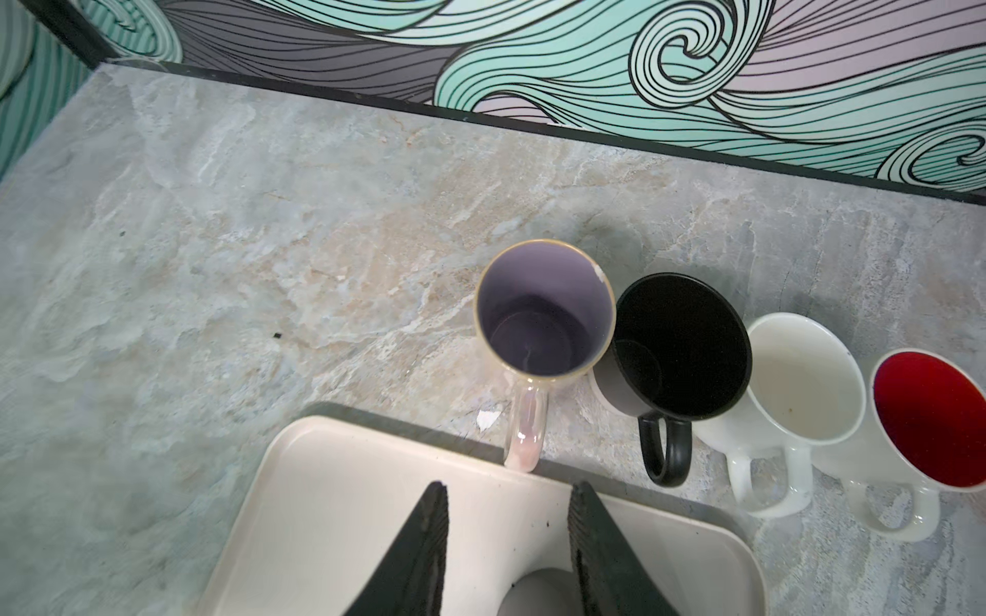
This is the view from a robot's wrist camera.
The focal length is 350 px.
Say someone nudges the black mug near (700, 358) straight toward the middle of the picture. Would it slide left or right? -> left
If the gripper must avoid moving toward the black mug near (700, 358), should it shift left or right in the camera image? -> left
